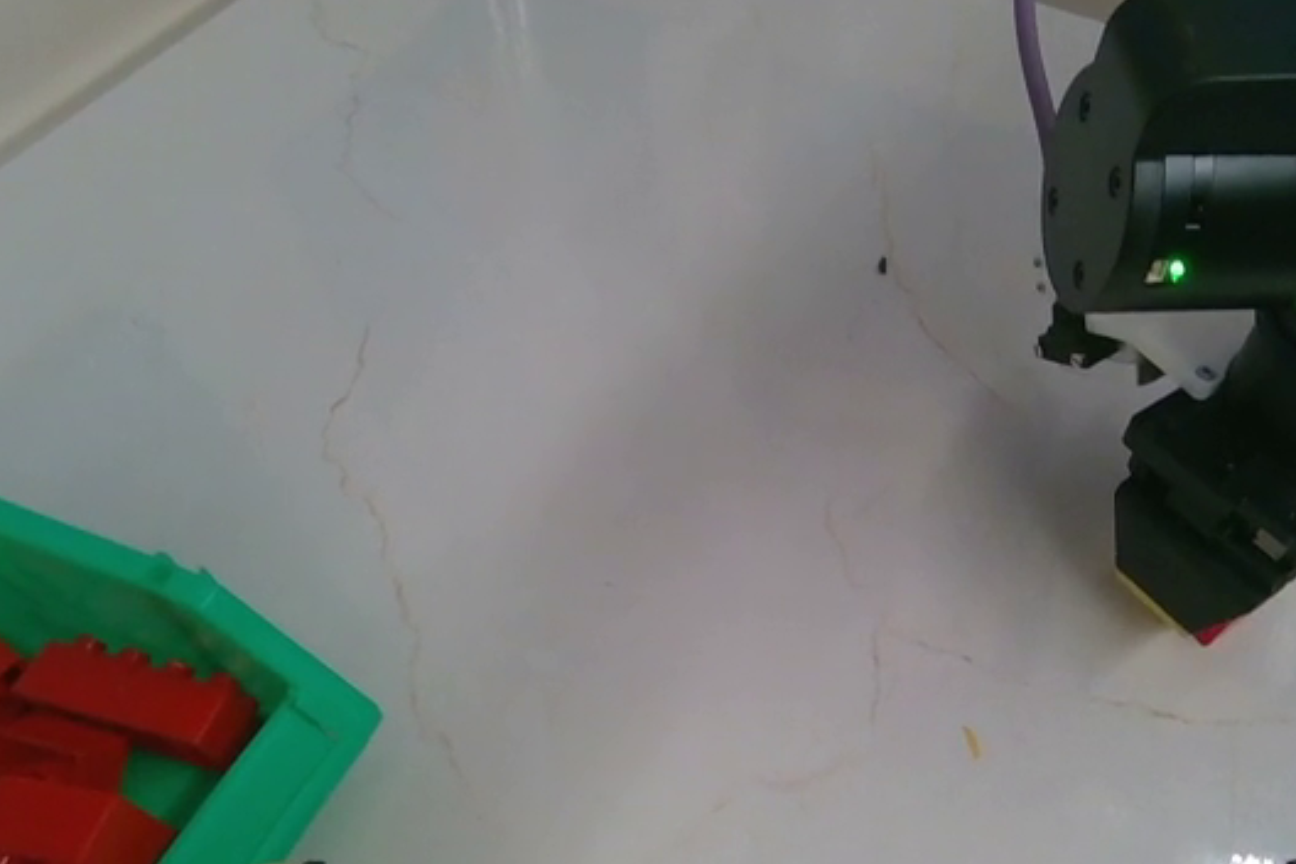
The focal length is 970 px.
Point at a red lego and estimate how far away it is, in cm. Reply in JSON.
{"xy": [187, 720], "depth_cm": 29.5}
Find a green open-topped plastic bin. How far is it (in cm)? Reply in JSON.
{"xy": [69, 585], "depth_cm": 29.4}
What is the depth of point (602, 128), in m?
0.50
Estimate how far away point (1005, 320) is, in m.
0.45
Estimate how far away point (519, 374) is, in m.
0.42
